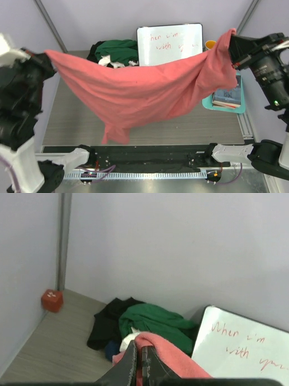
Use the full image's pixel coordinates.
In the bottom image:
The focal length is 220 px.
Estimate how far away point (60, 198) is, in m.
0.605
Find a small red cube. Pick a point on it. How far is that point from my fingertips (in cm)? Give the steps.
Where the fingertips would meet: pixel (141, 346), depth: about 14.9 cm
Small red cube: pixel (51, 300), depth: about 75.4 cm
Ahead = object depth - fingertip depth = 75.4 - 14.9 = 60.5 cm
Right of the fingertips: about -32.5 cm
Down from the fingertips: about -8.3 cm
Total distance = sqrt(ahead^2 + right^2 + down^2) = sqrt(60.5^2 + (-32.5)^2 + (-8.3)^2) = 69.2 cm
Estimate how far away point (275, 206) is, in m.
0.551
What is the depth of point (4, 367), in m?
0.623
